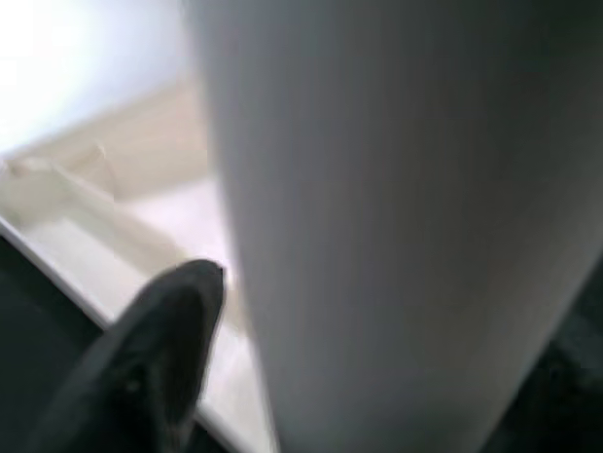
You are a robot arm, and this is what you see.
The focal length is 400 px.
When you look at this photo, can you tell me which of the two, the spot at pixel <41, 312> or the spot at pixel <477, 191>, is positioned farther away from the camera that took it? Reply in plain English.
Of the spot at pixel <41, 312> and the spot at pixel <477, 191>, the one farther from the camera is the spot at pixel <41, 312>.
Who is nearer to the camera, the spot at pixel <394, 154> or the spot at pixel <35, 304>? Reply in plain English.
Of the spot at pixel <394, 154> and the spot at pixel <35, 304>, nearest the camera position is the spot at pixel <394, 154>.
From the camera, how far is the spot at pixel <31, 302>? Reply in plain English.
The spot at pixel <31, 302> sits 24.0 centimetres from the camera.
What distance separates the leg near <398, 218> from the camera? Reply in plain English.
The distance from the camera to the leg near <398, 218> comes out to 4.9 centimetres.
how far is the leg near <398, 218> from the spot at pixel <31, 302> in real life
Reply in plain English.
From the spot at pixel <31, 302> to the leg near <398, 218> it is 26.5 centimetres.
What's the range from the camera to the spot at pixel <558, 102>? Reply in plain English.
Relative to the camera, the spot at pixel <558, 102> sits at a depth of 3.6 centimetres.
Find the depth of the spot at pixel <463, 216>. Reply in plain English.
The distance between the lens and the spot at pixel <463, 216> is 4.2 centimetres.
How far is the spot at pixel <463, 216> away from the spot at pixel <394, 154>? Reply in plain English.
The estimated distance from the spot at pixel <394, 154> to the spot at pixel <463, 216> is 1.0 centimetres.
